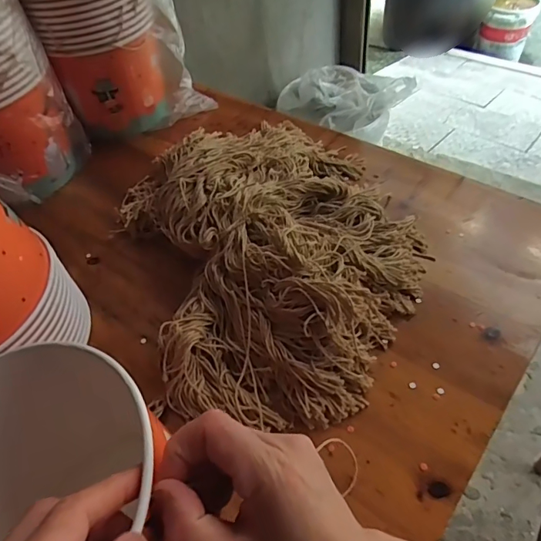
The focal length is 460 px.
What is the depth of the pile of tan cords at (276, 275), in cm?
46.3
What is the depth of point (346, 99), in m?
1.167
